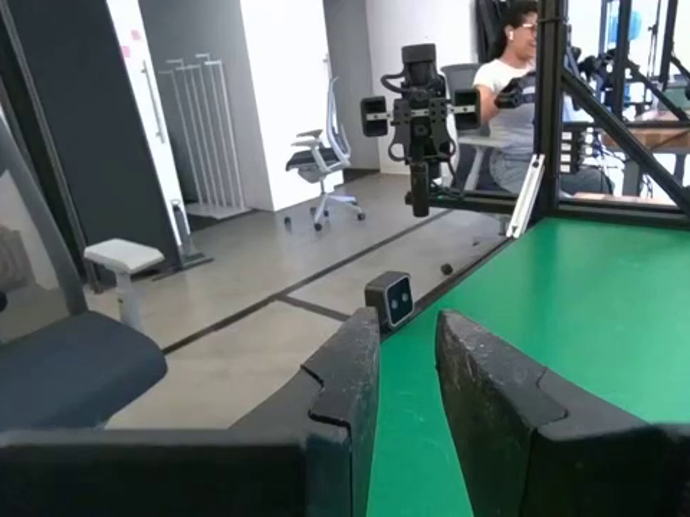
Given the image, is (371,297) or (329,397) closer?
(329,397)

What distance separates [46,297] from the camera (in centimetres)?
108.6

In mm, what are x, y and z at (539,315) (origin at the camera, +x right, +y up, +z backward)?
(203, -59, -476)

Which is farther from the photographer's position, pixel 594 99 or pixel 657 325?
pixel 594 99

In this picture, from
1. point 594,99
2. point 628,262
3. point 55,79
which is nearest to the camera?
point 628,262

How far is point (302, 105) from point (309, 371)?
3955 mm

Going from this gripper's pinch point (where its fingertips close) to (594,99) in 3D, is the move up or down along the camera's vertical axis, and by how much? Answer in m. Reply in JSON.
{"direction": "up", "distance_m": 0.259}

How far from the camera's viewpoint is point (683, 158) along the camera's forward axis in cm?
166.6

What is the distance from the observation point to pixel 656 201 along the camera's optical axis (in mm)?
745

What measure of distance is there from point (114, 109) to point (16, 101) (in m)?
0.429

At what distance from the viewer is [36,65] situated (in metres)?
2.287

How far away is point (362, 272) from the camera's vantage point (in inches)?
107.38

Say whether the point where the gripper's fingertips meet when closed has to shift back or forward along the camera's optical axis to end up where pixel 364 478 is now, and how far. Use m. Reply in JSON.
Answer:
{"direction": "back", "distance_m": 0.030}

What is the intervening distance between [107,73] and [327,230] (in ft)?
5.598

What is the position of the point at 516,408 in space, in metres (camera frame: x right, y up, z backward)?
(0.023, -0.020, -0.062)

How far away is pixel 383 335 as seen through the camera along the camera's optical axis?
0.483 metres

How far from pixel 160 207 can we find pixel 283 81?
58.35 inches

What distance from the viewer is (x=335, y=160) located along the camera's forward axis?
3750 mm

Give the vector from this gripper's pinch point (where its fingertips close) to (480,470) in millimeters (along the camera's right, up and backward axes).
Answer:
(5, -17, 31)

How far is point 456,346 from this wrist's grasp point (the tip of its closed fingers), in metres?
0.021

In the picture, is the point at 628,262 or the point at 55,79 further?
the point at 55,79

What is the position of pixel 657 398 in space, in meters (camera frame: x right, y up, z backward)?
(0.229, -0.103, -0.328)

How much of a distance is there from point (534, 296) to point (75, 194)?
258.2cm

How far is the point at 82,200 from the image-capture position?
2.532 metres

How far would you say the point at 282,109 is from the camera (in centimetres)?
370.4

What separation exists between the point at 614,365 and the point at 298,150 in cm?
363.3

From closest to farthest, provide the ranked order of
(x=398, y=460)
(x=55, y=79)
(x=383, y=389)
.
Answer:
(x=398, y=460) < (x=383, y=389) < (x=55, y=79)
